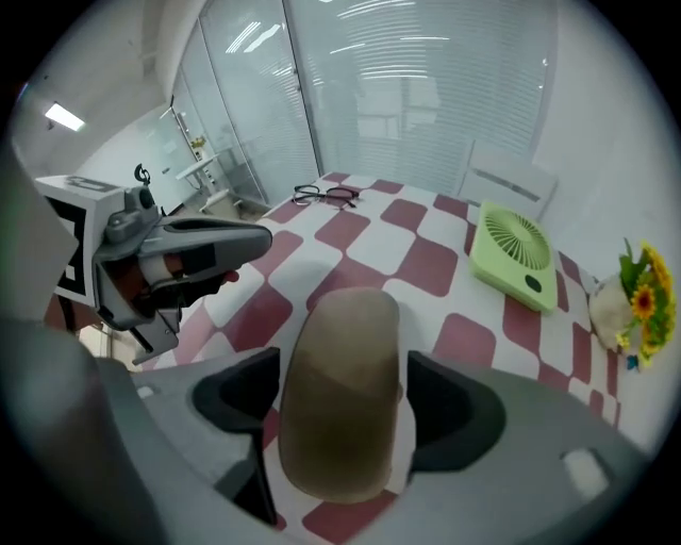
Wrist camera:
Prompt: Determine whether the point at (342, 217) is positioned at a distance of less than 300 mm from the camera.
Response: yes

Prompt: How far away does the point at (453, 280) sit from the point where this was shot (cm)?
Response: 16.5 cm

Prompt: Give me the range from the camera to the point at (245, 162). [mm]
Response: 1468 mm

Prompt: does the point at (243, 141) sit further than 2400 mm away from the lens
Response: no

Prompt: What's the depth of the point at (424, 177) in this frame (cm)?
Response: 62.2 cm

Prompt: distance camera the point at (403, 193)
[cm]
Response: 28.6 cm

